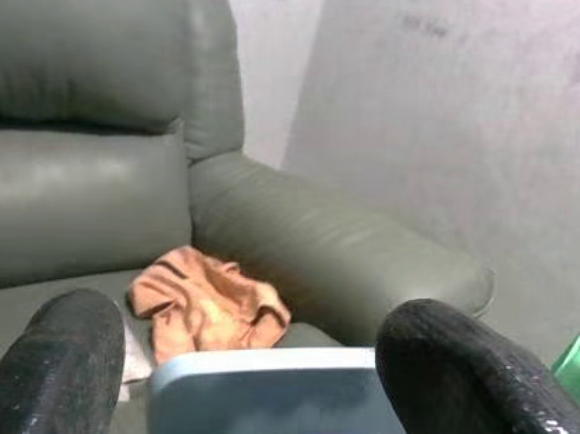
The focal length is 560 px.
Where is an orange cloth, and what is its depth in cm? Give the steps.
Location: (204, 306)
Edge pixels: (134, 310), (275, 290)
Size in the image = √((275 − 134)² + (310 − 290)²) = 142 px
Physical size ≈ 21.8 cm
Depth = focal length × physical size / size in the image = 560 × 21.8 / 142 = 86.0 cm
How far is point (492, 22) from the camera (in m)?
1.114
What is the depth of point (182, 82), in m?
1.036
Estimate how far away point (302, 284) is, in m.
0.888
